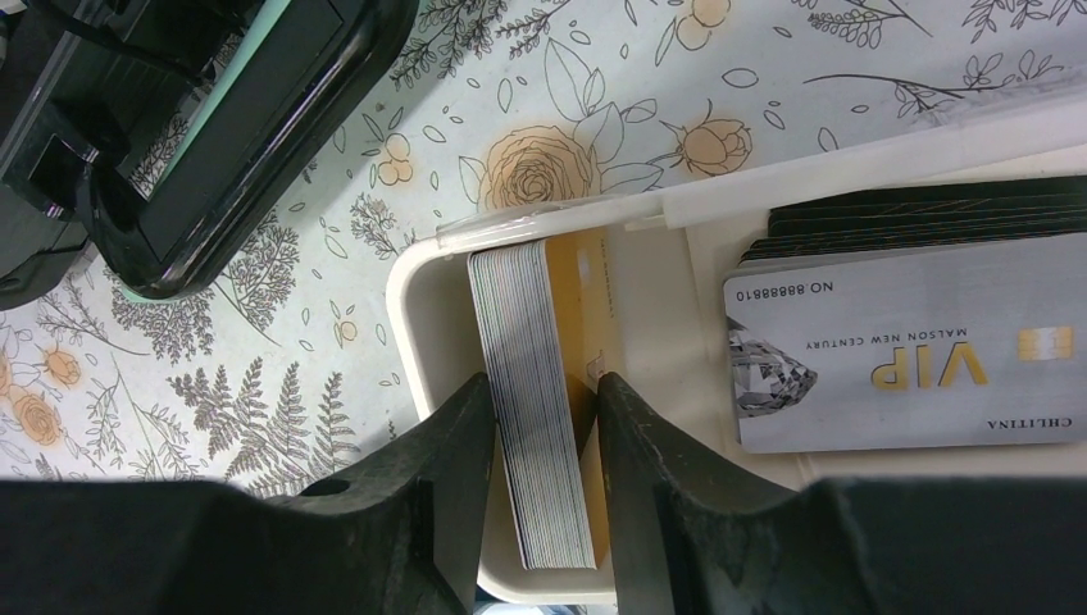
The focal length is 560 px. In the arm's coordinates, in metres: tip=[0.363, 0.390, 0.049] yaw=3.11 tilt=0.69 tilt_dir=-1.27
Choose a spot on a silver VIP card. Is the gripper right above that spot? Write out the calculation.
Silver VIP card: at (904, 351)
Spot straight below the gripper: (545, 381)
Gap right in the image ≈ 0.093 m
Gap up in the image ≈ 0.009 m
Image right, in the arm's axes = (cos(yaw), sin(yaw)) = (cos(3.11), sin(3.11)) = (-1.000, 0.032)
Image up, in the arm's axes = (-sin(yaw), cos(yaw)) = (-0.032, -1.000)
Move = gap right · image right + gap up · image up = 0.093 · (-1.000, 0.032) + 0.009 · (-0.032, -1.000) = (-0.093, -0.006) m
New position = tip + move = (0.363, 0.390) + (-0.093, -0.006) = (0.270, 0.384) m
Distance to move = √((-0.093)² + (-0.006)²) = 0.093 m
Lined up (within 0.02 m)? 0.093 ≥ 0.02, so no
